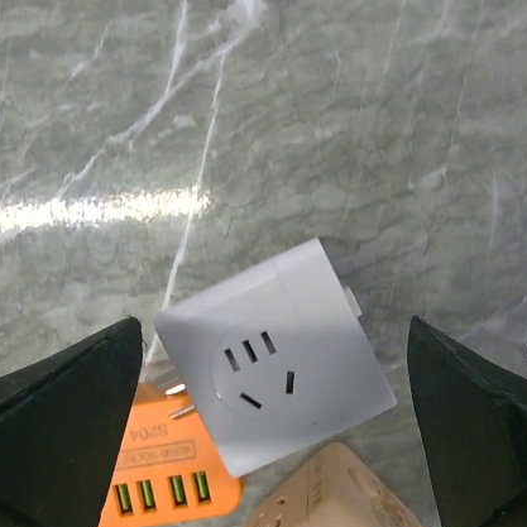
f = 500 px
Q1. Is the tool tip closer to the orange power strip at pixel (171, 478) or the white square adapter at pixel (269, 349)?
A1. The white square adapter.

